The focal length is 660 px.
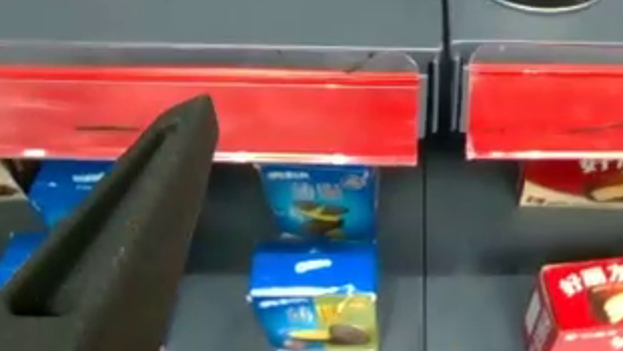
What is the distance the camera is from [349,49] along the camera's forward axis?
9.73 inches

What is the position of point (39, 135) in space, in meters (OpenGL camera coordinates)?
(-0.103, 0.016, -0.278)

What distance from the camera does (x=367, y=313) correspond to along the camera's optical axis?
1.606ft

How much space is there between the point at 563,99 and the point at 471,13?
49 millimetres

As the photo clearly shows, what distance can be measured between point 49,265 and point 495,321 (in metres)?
0.51

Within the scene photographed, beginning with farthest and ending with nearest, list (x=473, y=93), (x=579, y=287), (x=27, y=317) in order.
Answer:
(x=579, y=287), (x=473, y=93), (x=27, y=317)

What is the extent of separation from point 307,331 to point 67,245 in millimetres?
439

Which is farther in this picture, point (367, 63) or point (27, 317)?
point (367, 63)

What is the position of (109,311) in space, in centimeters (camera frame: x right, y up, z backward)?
(-2.4, -1.6, -8.7)

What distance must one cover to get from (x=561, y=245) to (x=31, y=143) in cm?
45.8

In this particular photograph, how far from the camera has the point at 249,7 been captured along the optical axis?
266mm

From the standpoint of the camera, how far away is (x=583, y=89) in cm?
23.2

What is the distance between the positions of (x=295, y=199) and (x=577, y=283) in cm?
23.4

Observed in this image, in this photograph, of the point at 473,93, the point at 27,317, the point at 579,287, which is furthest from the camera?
the point at 579,287

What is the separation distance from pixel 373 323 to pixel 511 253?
0.16 meters

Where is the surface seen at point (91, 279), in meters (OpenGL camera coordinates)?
(-0.026, -0.013, -0.088)

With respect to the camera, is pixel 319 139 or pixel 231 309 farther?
pixel 231 309

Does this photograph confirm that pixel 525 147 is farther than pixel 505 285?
No

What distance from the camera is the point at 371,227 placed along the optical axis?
0.57 meters

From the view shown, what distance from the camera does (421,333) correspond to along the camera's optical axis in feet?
1.82

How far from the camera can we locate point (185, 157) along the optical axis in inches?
4.43

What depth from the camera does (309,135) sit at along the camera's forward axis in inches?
10.12

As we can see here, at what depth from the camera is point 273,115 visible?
25.6cm
